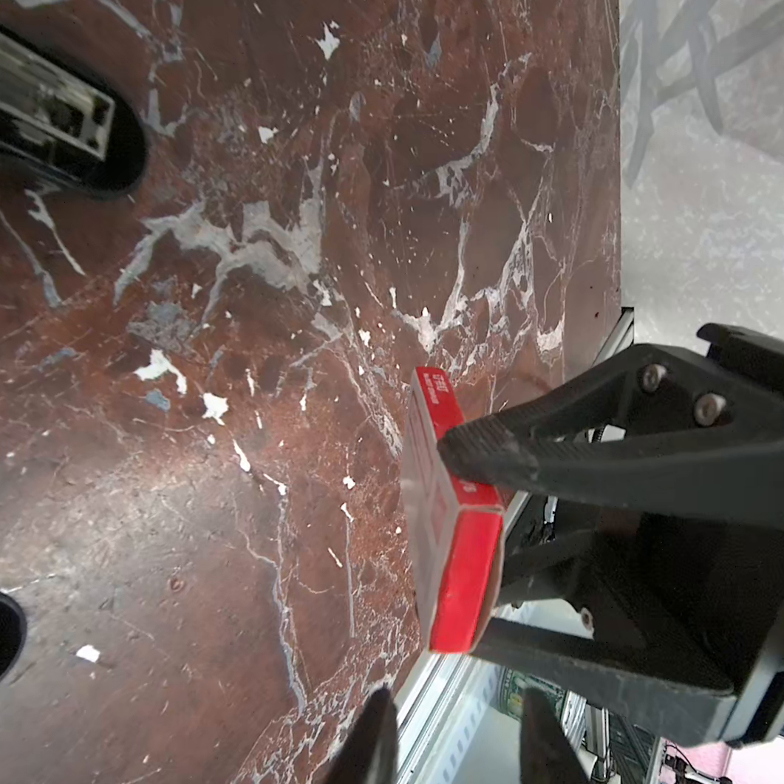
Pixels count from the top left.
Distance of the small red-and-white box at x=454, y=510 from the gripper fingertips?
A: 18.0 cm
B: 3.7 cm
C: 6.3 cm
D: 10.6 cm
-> B
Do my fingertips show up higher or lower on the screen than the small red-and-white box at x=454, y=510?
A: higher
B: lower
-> B
